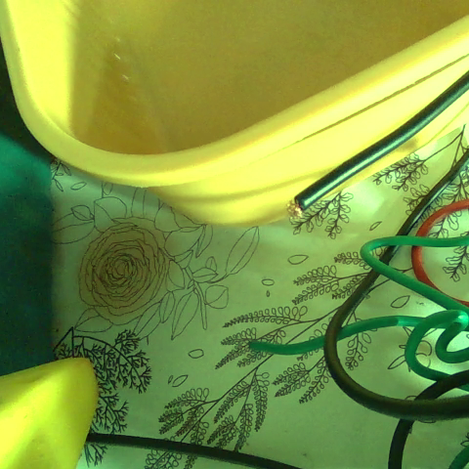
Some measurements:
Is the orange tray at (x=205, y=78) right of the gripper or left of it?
Left
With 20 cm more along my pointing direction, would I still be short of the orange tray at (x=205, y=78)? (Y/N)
N
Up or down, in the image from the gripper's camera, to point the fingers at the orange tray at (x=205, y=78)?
Up
